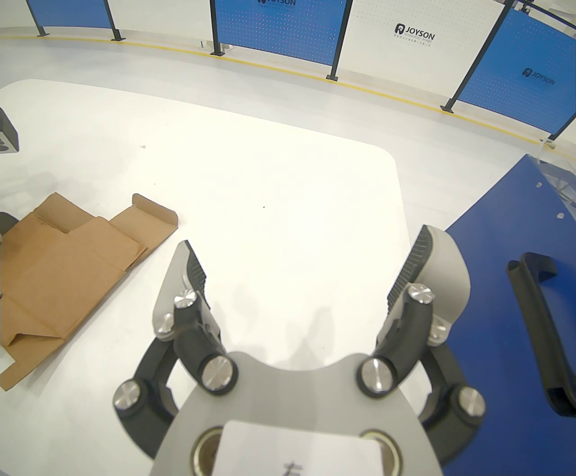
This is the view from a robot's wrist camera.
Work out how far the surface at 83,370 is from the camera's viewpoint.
0.18 metres.
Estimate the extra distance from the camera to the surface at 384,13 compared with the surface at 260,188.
1.76 metres.
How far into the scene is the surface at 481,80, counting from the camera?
2.30 metres.
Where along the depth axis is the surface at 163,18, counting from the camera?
2.47 metres.
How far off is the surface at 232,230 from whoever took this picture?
0.30 metres.
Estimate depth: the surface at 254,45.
2.58 metres.
